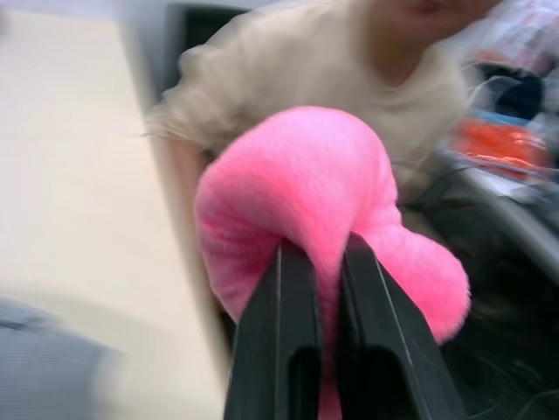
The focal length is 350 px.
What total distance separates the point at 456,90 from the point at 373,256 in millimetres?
535

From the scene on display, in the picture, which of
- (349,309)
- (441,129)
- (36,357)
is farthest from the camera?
(441,129)

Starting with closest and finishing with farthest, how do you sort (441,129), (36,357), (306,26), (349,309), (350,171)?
(349,309) < (350,171) < (36,357) < (306,26) < (441,129)

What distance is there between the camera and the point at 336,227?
0.248 feet

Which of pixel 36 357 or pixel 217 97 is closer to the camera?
pixel 36 357

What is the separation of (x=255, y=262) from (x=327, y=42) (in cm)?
43.2

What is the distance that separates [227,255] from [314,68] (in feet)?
1.375

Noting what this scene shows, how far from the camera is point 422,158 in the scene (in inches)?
22.45

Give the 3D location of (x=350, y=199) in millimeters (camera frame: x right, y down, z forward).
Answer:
(18, -3, 82)

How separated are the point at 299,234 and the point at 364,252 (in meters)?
0.015

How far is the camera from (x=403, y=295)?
0.067 meters

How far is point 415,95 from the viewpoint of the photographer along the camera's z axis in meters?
0.492

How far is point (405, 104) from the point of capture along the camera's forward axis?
1.633ft

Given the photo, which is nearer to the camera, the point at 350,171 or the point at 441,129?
the point at 350,171

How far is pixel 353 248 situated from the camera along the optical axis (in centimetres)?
7.8

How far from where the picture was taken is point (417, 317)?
0.064 meters

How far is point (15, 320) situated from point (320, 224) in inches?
10.01

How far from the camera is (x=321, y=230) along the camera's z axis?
0.243 ft

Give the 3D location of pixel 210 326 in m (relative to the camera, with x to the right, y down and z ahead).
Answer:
(-0.057, 0.101, 0.299)

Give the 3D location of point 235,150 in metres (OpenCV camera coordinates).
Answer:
(-0.010, -0.016, 0.091)

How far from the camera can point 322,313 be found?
73 mm

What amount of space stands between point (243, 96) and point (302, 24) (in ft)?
0.400

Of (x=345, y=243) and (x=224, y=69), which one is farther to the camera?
(x=224, y=69)
